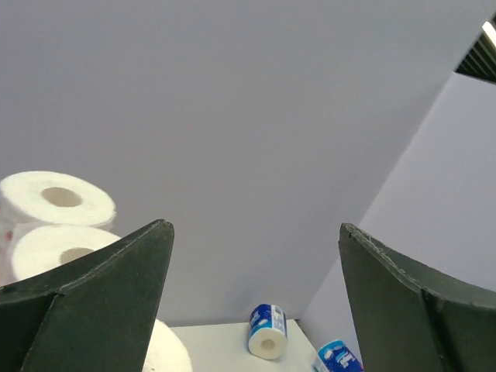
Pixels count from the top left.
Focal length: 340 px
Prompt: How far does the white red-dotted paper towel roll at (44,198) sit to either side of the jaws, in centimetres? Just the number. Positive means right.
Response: -23.1

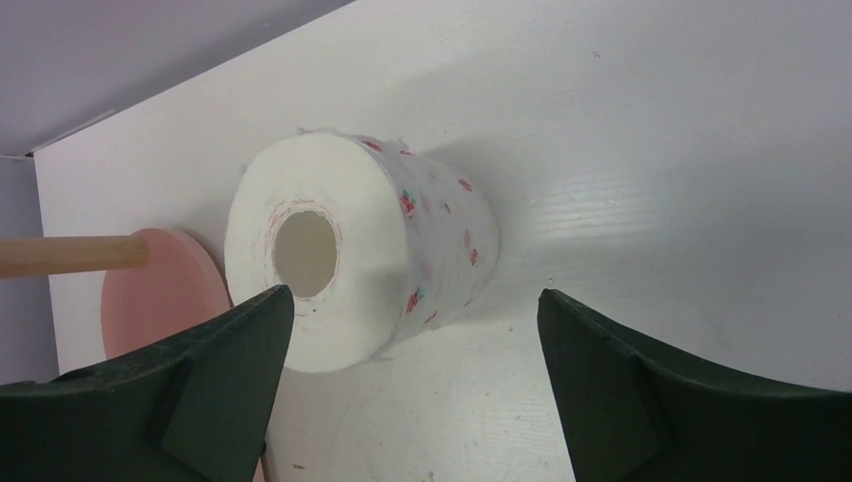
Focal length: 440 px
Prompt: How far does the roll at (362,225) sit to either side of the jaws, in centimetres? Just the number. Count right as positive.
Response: -2.2

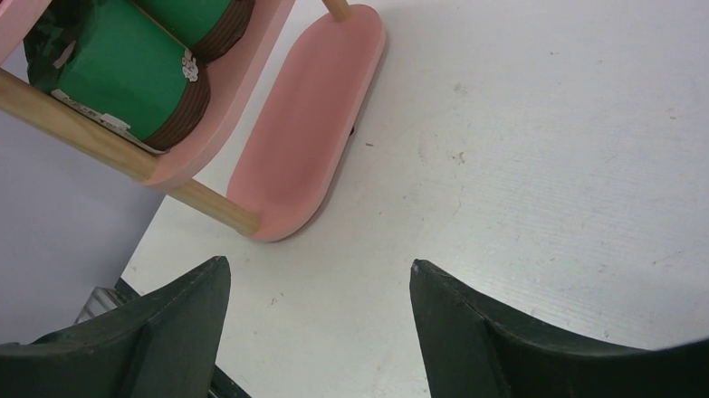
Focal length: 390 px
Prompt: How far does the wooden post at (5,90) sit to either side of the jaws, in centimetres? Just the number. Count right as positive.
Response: -24.3

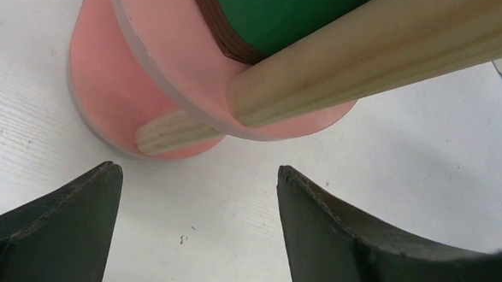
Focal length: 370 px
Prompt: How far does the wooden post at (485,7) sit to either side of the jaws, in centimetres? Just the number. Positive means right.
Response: +6.8

